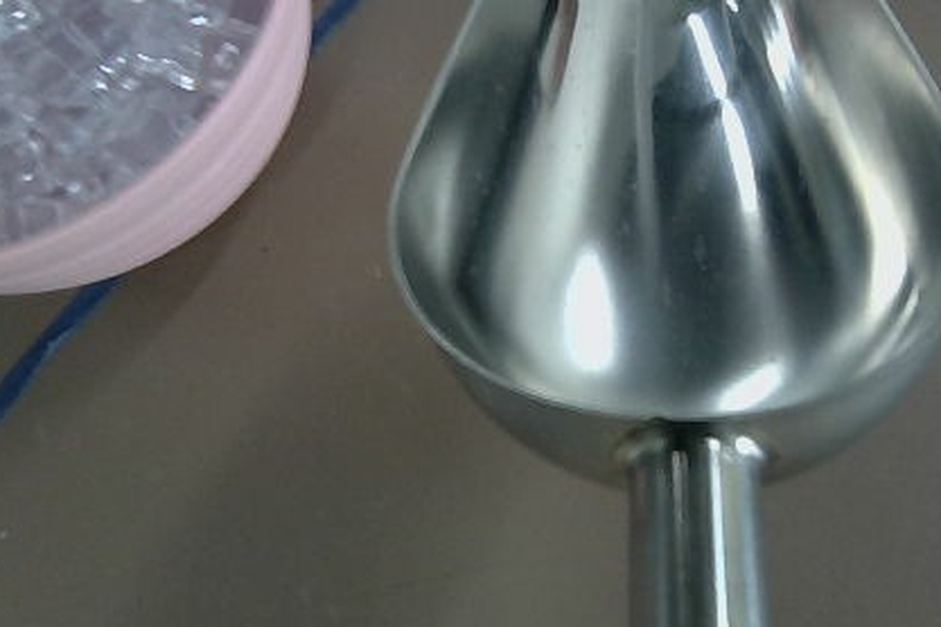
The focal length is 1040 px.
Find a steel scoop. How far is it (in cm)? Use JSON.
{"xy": [687, 215], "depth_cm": 20.7}
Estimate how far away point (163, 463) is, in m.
0.355
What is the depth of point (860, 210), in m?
0.205
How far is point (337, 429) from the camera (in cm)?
35.7
